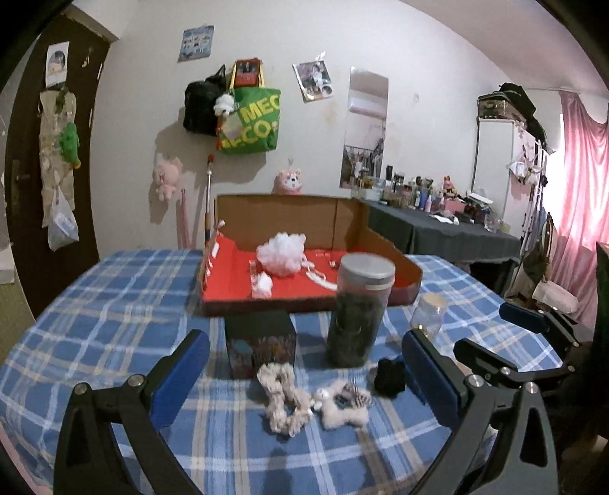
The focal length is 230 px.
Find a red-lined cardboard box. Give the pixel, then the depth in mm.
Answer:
(381, 244), 494 mm

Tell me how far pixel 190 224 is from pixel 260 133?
2.345 ft

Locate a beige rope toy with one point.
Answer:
(282, 396)

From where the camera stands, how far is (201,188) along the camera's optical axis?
4.161ft

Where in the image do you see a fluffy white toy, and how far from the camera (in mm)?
(343, 404), 203 mm

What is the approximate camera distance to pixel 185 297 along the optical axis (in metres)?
0.351

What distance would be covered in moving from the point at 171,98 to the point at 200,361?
1.569 meters

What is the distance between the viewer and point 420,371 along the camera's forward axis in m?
0.083

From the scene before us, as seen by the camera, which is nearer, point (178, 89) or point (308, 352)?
point (308, 352)

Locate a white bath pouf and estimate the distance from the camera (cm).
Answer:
(282,253), 42.1 cm

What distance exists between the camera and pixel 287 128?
4.044ft

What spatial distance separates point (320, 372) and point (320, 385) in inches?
0.67

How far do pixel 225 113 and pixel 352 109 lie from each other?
810 millimetres

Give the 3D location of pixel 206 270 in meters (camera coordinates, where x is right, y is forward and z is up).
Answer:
(-0.158, 0.351, -0.009)

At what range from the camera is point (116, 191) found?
111.5 cm

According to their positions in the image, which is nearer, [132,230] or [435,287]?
[435,287]

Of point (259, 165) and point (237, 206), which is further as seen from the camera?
point (259, 165)

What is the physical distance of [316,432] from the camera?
0.176 m

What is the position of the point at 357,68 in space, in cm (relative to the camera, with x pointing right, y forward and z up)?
(34.9, 111.9, 130.4)

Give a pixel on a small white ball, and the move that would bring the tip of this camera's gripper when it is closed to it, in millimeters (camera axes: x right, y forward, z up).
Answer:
(263, 284), offset (-68, 245, 3)

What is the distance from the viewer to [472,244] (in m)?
1.030

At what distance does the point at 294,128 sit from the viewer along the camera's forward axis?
4.076 ft
